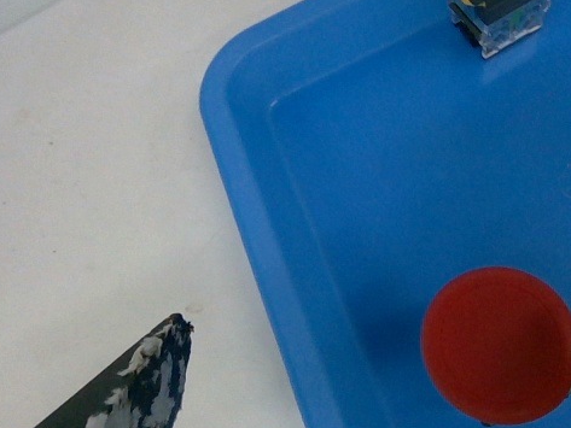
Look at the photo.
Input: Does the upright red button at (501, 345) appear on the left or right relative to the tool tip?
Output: Right
